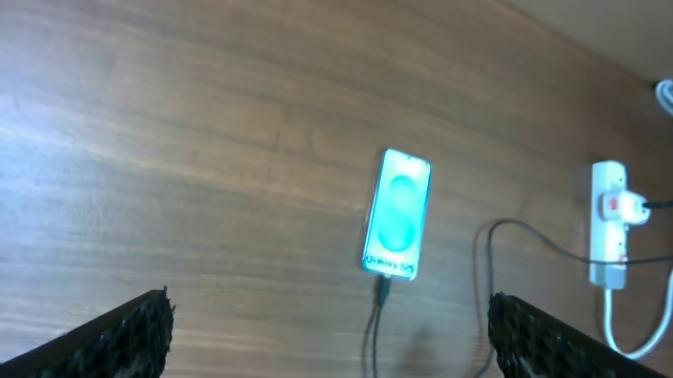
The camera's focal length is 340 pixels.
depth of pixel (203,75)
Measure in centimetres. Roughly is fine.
35 centimetres

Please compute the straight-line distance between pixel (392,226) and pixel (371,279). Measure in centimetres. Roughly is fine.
7 centimetres

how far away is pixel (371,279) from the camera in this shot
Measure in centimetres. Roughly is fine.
39 centimetres

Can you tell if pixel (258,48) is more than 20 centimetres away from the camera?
yes

